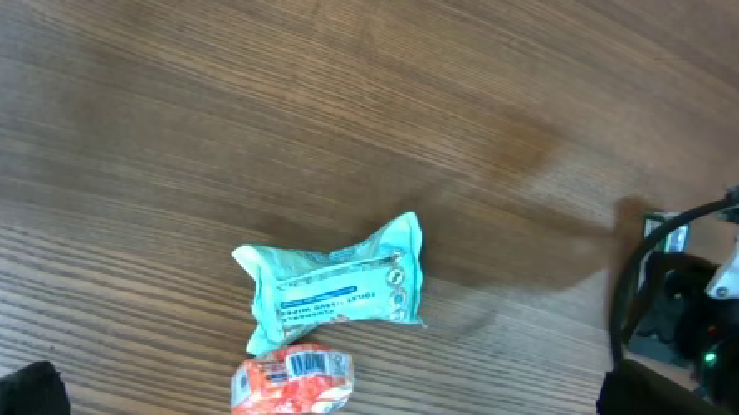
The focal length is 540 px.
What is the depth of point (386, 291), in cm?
34.4
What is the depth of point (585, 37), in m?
0.414
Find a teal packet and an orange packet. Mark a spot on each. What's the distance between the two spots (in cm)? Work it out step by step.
Teal packet: at (356, 283), depth ≈ 33.6 cm
Orange packet: at (296, 380), depth ≈ 33.0 cm
Gap across the image ≈ 7.0 cm
Depth gap = 33.6 - 33.0 = 0.6 cm
Distance = sqrt(gap across the image^2 + depth gap^2) = sqrt(7.0^2 + 0.6^2) = 7.0 cm
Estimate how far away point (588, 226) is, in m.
0.434
